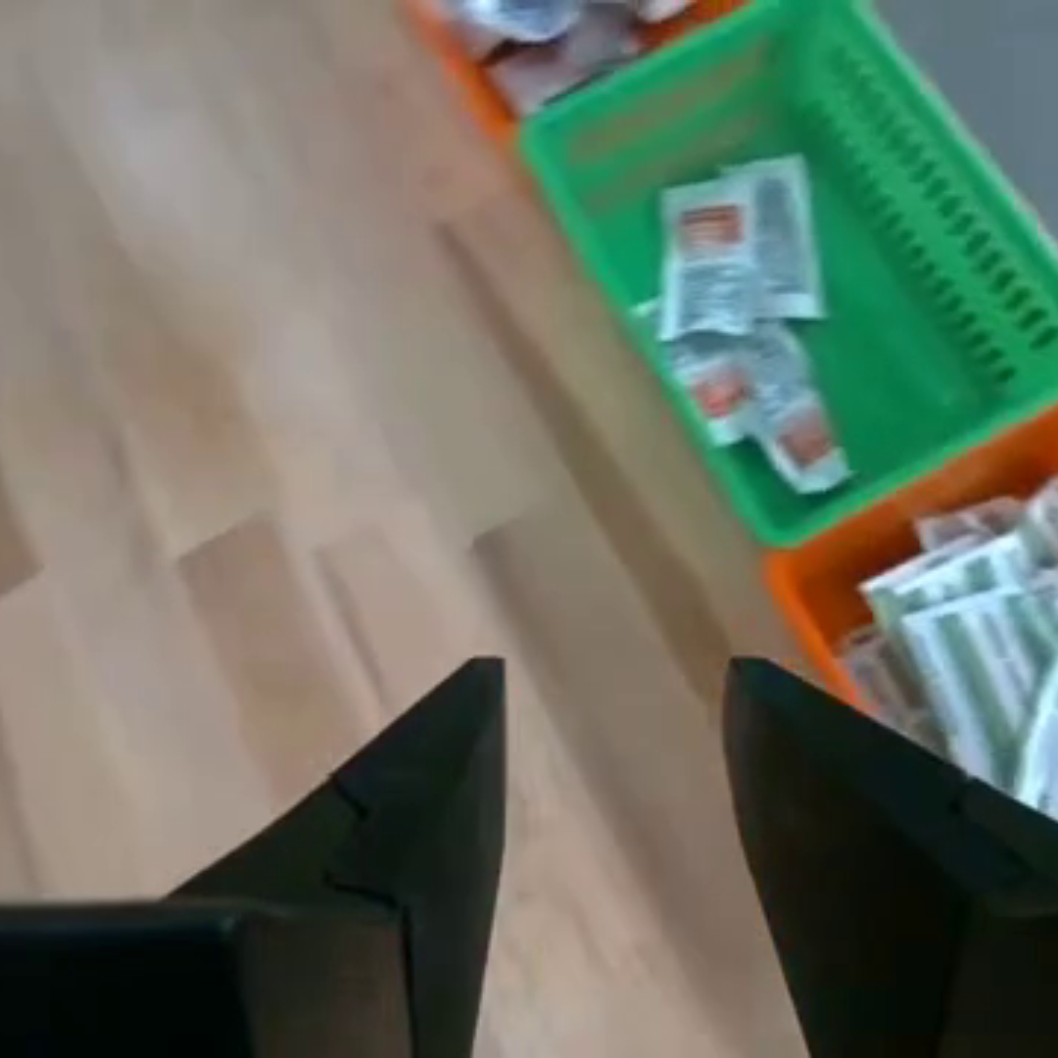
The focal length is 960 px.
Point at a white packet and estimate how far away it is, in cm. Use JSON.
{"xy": [712, 283], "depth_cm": 31.9}
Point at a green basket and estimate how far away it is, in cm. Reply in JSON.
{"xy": [968, 333], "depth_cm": 30.0}
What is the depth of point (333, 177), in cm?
35.7
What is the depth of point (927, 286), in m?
0.307
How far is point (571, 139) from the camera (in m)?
0.294
